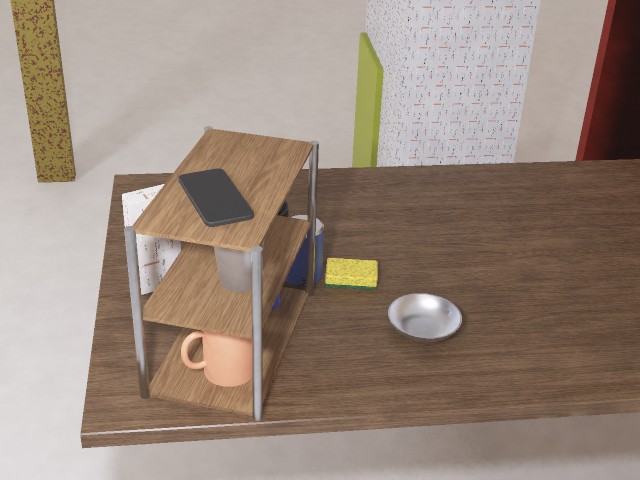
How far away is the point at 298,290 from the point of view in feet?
5.344

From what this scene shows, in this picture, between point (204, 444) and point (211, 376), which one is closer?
point (211, 376)

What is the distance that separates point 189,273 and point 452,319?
0.458m

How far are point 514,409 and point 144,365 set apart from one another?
0.564m

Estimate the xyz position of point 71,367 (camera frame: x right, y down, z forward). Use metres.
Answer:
(-0.655, 0.336, 2.424)

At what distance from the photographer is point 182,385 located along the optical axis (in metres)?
1.410

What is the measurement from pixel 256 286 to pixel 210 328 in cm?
11.6

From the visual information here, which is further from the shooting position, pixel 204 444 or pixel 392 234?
pixel 204 444

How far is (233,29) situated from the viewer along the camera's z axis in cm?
460.1

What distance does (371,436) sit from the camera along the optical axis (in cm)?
224.7

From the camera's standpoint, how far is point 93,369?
4.736ft

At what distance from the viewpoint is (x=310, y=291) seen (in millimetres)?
1620

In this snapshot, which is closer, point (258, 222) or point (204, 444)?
point (258, 222)

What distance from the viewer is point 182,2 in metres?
4.922

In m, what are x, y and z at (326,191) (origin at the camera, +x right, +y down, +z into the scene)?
(0.014, -0.103, 1.943)

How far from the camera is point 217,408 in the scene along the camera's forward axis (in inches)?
54.18

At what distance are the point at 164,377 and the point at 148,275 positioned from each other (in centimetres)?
23.8
